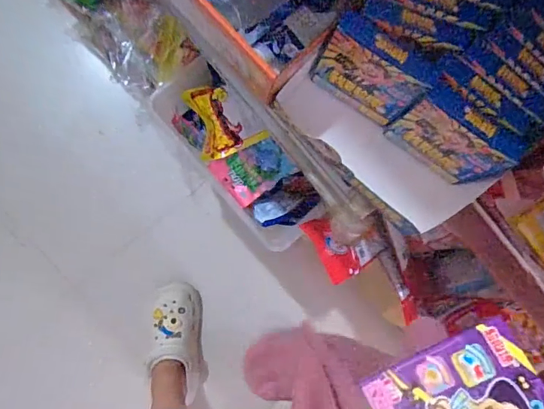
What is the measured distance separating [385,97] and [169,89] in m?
0.395

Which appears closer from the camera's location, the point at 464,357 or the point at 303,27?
the point at 464,357

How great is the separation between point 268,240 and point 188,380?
372 mm

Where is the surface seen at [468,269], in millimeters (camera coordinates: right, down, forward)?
(295, 98, 641)

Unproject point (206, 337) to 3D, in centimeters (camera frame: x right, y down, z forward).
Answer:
(-14.1, 28.6, 91.5)

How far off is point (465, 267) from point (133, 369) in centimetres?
78.1

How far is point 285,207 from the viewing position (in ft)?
2.140

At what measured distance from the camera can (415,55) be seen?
32.4 centimetres

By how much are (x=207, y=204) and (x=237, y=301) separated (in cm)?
23.4

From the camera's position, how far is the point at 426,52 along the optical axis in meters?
0.327

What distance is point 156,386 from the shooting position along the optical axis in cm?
76.8

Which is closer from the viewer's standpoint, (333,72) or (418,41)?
(418,41)

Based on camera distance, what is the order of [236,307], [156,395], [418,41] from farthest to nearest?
[236,307] > [156,395] > [418,41]

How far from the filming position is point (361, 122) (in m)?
0.414

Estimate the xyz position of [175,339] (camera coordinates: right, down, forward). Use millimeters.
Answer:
(-184, 258, 815)

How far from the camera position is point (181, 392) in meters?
0.795

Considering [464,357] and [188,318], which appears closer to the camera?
[464,357]

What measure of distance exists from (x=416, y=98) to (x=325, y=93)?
0.309ft

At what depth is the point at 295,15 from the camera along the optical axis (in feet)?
1.283

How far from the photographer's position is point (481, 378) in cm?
23.7

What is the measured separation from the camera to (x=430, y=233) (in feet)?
2.135

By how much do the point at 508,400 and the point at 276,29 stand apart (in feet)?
1.097

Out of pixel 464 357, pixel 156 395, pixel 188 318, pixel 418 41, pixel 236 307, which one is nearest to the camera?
pixel 464 357
